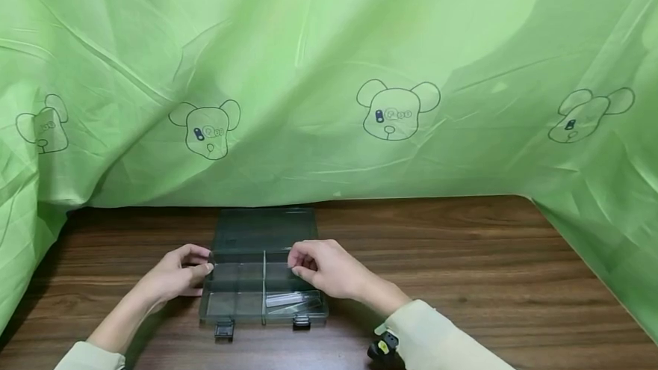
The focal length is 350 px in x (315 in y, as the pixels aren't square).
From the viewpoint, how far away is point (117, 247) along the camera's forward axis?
62.1 centimetres

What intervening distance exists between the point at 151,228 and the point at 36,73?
358 millimetres

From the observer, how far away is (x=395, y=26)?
46.4 cm

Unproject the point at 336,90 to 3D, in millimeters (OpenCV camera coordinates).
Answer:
(9, -157, 527)

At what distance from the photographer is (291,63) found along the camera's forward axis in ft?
1.483

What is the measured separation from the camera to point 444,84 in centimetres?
53.4

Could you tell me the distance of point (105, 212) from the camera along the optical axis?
0.693 m

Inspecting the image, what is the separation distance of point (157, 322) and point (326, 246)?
0.303m

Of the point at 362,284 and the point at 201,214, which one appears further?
the point at 201,214

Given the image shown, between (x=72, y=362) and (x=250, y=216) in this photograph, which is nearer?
(x=72, y=362)

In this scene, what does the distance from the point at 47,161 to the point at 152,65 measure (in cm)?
31.4

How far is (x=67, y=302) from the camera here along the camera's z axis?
1.730 feet

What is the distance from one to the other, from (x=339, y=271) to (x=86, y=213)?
57.5 cm

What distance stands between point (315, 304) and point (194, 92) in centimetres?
41.0

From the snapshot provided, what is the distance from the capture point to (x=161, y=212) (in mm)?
701

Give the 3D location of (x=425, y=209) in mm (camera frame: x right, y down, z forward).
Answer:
(202, 58, 784)

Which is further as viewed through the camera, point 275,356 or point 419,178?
point 419,178

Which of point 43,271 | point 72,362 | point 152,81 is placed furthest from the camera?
point 43,271

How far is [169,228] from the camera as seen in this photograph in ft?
2.175

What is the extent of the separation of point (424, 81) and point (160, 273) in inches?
19.38

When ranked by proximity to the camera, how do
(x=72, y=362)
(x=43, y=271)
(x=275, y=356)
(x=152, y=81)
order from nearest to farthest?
1. (x=72, y=362)
2. (x=152, y=81)
3. (x=275, y=356)
4. (x=43, y=271)

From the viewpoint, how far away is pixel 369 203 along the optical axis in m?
0.797

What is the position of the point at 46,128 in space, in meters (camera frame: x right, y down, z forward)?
(-0.464, -0.103, 0.509)
